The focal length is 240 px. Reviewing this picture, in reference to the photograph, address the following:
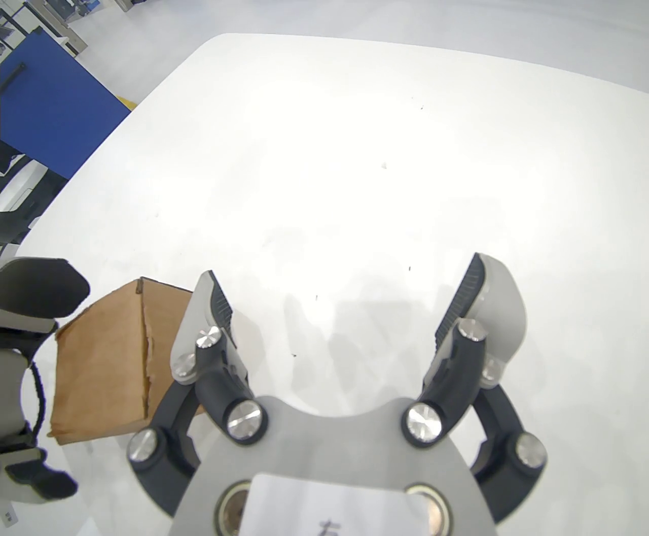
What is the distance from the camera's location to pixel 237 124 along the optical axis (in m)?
0.330

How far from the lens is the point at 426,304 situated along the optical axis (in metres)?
0.179

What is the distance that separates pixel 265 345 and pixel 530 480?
0.577 feet

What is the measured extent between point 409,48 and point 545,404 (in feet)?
1.268

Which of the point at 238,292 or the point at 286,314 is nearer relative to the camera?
the point at 286,314

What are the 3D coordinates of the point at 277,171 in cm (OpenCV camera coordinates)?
(-5.8, -9.7, 27.3)

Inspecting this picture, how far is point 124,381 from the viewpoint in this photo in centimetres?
12.2

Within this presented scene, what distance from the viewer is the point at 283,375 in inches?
7.28

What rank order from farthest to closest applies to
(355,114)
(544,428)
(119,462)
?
(355,114), (119,462), (544,428)

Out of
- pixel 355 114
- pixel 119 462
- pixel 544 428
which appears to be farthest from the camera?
pixel 355 114

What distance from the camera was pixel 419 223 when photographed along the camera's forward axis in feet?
0.672

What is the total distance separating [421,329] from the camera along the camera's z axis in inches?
6.82

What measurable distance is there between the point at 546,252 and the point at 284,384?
214 mm

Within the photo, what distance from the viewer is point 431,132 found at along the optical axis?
0.784 feet

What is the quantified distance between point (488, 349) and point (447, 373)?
0.062 feet

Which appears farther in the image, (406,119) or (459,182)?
(406,119)

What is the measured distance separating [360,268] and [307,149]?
15.7 centimetres

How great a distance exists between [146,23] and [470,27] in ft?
14.392

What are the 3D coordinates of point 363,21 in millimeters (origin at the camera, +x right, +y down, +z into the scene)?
(225, -1634, 1619)

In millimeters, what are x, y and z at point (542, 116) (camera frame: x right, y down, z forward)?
(194, -129, 214)

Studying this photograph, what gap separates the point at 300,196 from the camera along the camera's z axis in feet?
0.818

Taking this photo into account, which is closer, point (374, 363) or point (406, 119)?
point (374, 363)

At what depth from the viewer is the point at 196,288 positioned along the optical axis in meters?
0.100
